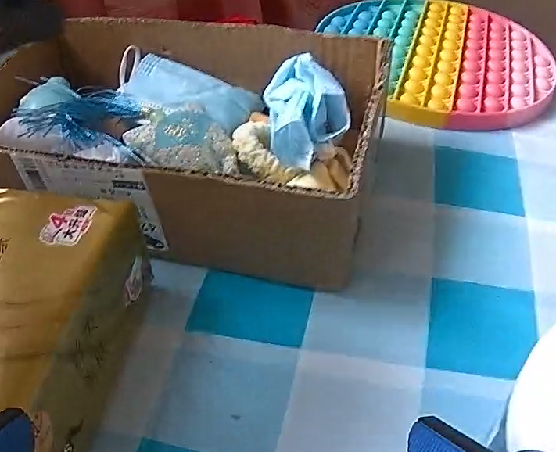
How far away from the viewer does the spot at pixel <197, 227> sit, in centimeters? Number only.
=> 26.9
